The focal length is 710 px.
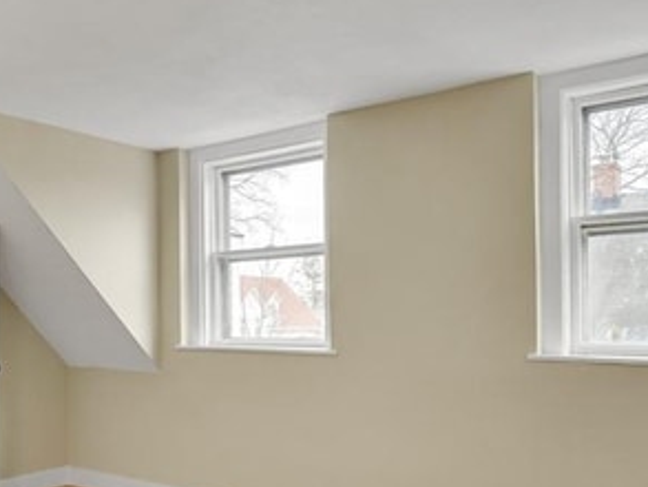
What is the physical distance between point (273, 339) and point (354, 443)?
0.92 meters

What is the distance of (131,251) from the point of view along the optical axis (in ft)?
15.1

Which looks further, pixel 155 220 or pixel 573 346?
pixel 155 220

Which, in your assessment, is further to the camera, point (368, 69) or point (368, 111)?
point (368, 111)

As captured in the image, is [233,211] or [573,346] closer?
[573,346]

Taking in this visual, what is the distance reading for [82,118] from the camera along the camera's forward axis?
13.0ft

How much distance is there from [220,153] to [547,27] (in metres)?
2.27

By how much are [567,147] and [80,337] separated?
10.9 feet

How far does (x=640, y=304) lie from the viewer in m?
3.40

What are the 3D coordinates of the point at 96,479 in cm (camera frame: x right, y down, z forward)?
(-170, 176, 497)

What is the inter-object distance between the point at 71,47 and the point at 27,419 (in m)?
3.11

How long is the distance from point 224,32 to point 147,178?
2.12m

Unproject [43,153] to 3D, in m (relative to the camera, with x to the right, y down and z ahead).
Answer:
(-1.65, -0.53, 4.00)

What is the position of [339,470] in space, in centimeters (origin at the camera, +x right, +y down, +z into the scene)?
(8, 127, 395)

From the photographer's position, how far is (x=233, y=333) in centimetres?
468

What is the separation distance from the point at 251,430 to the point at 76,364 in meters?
1.70

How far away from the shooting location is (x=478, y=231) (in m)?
3.64

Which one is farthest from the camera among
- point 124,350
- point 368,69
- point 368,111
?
point 124,350

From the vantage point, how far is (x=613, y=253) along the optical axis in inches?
137

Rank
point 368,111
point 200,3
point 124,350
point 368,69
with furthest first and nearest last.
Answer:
point 124,350 → point 368,111 → point 368,69 → point 200,3

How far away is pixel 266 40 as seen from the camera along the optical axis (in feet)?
9.80

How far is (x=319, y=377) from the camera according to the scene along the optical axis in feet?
13.4

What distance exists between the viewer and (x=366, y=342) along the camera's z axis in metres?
3.93
